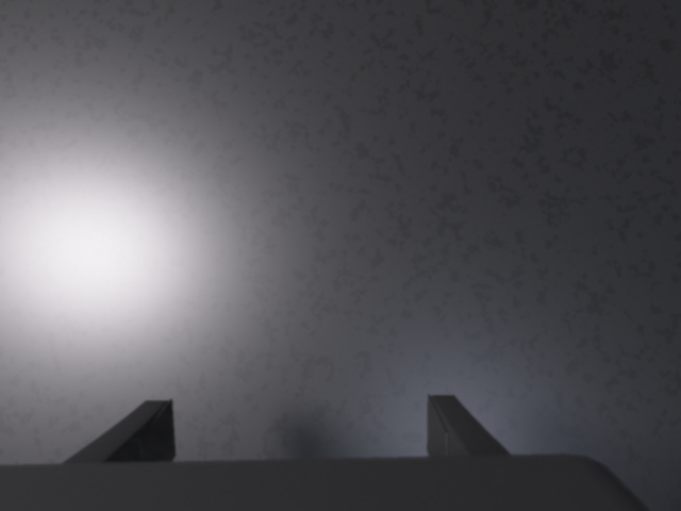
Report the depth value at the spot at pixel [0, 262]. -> About 19.1 cm from the camera.
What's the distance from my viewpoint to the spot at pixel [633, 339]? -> Depth: 18.7 cm.
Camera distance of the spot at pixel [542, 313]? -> Its depth is about 18.8 cm.
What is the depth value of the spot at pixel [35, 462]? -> 18.2 cm or so.
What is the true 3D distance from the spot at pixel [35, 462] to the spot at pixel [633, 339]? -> My estimate is 23.6 cm.
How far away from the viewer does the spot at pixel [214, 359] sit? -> About 18.6 cm.
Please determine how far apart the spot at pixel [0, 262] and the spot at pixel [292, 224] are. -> About 11.8 cm.
